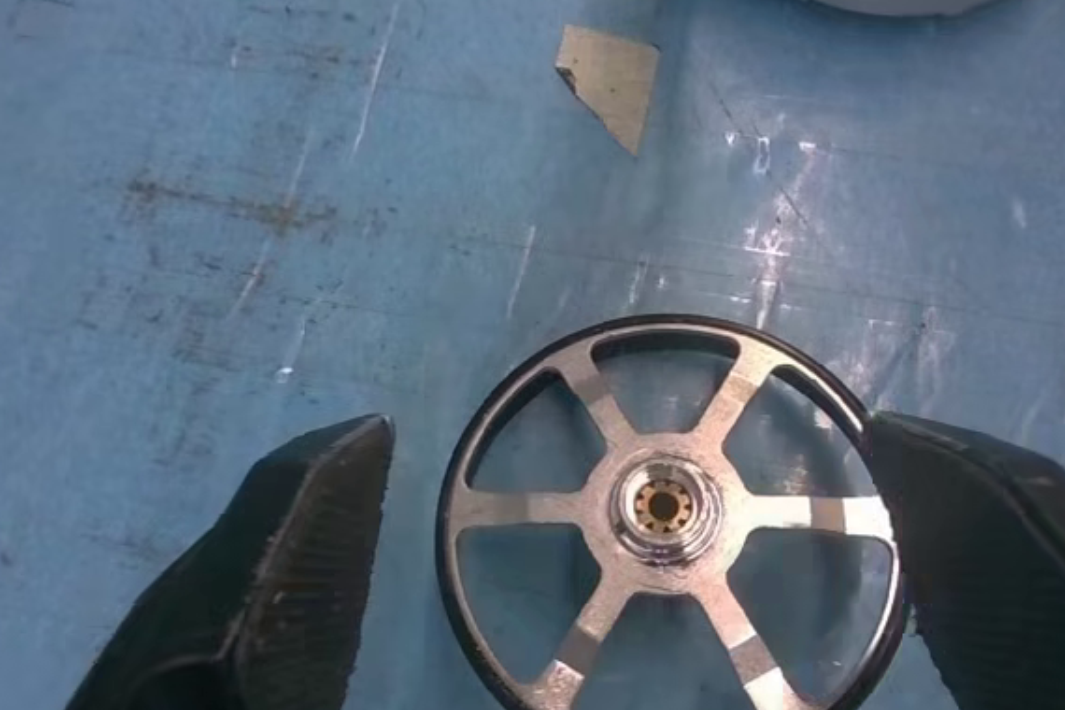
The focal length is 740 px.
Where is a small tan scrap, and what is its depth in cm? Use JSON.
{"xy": [611, 81], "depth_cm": 18.2}
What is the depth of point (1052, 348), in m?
0.159
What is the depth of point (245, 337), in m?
0.182
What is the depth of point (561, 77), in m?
0.183
